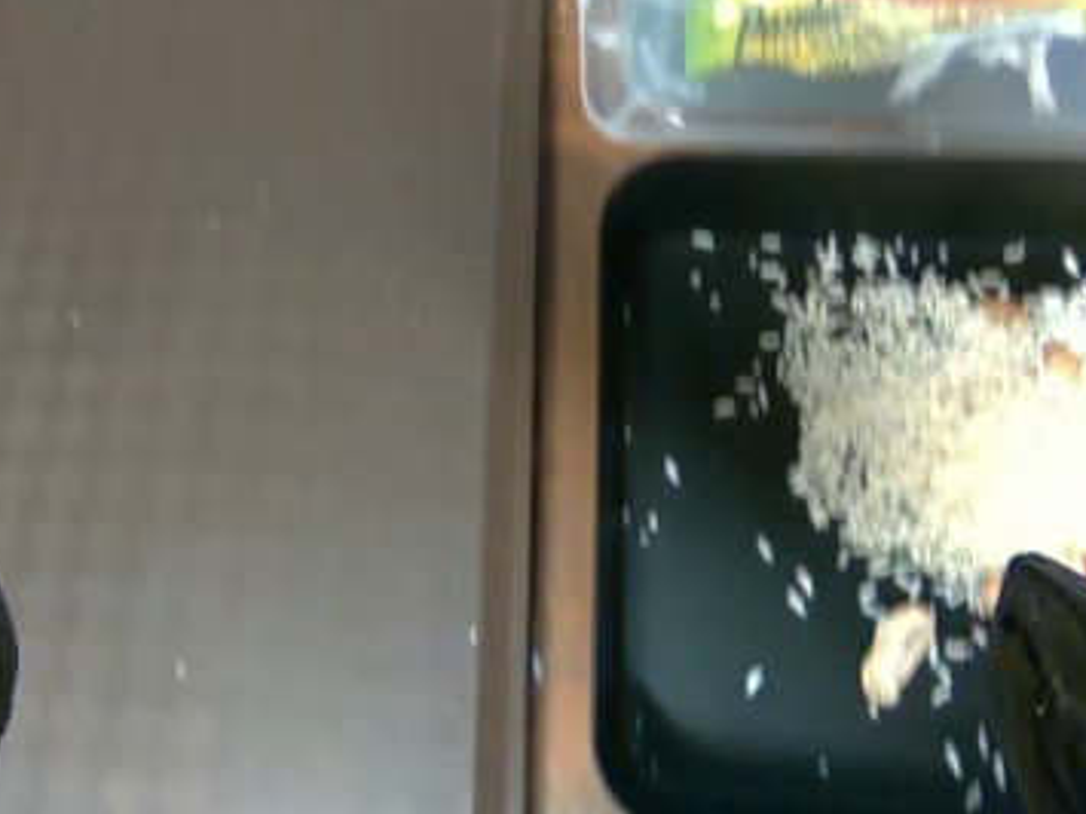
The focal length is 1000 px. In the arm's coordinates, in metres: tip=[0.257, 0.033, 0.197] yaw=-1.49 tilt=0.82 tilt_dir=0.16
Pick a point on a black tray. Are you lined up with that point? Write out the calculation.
Black tray: at (729, 766)
Spot straight below the gripper: (543, 682)
Offset right in the picture ≈ 0.051 m
Offset up in the picture ≈ -0.021 m
Picture right, in the arm's axes = (cos(yaw), sin(yaw)) = (cos(-1.49), sin(-1.49)) = (0.081, -0.997)
Picture up, in the arm's axes = (-sin(yaw), cos(yaw)) = (0.997, 0.081)
Move = offset right × picture right + offset up × picture up = 0.051 × (0.081, -0.997) + (-0.021) × (0.997, 0.081) = (-0.017, -0.053) m
Goal = tip + move = (0.257, 0.033) + (-0.017, -0.053) = (0.240, -0.020) m
Length of the move = √((-0.017)² + (-0.053)²) = 0.056 m
Lined up (within 0.02 m)? 0.056 ≥ 0.02, so no
